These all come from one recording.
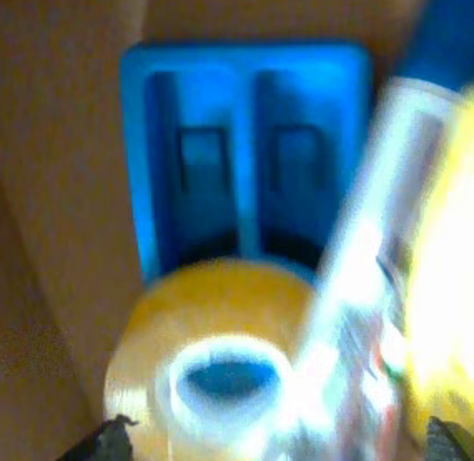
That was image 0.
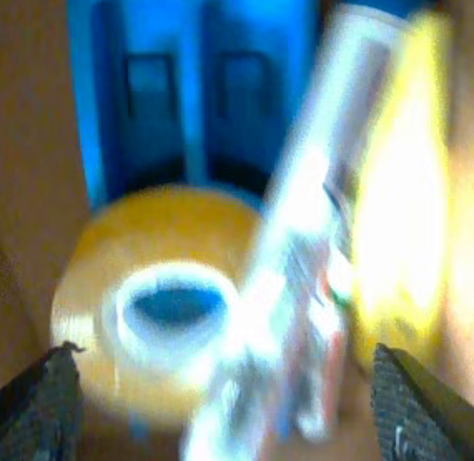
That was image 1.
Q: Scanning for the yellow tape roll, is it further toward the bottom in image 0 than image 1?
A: yes
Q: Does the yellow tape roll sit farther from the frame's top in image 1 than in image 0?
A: no
